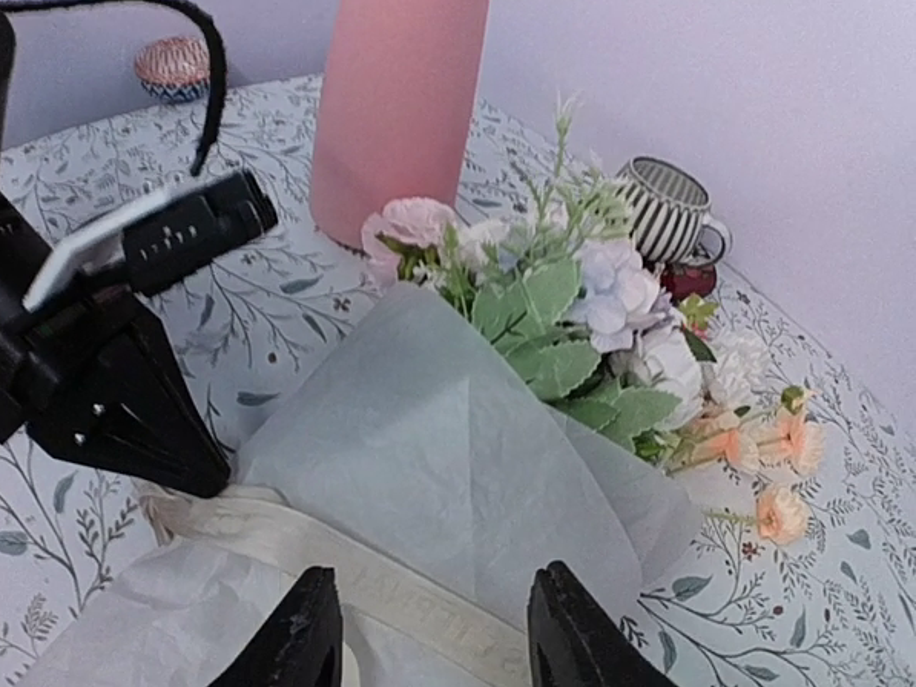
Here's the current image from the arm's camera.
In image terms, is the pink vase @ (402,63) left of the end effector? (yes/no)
yes
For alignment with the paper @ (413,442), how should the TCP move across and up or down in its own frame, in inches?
left by 0.3 inches, down by 1.7 inches
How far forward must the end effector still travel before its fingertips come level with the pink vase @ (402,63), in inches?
approx. 11.0 inches
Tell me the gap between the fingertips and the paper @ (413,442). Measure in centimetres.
approx. 11.2 centimetres
